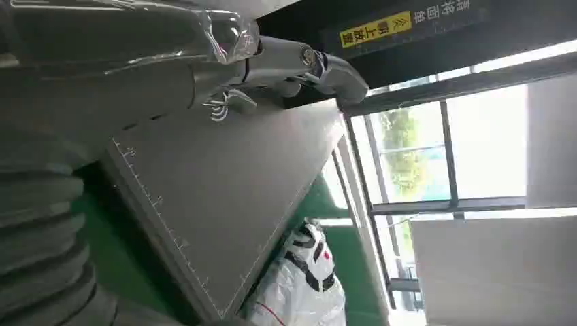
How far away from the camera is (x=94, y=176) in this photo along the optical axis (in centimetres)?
22.3

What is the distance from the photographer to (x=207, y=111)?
33.7 cm
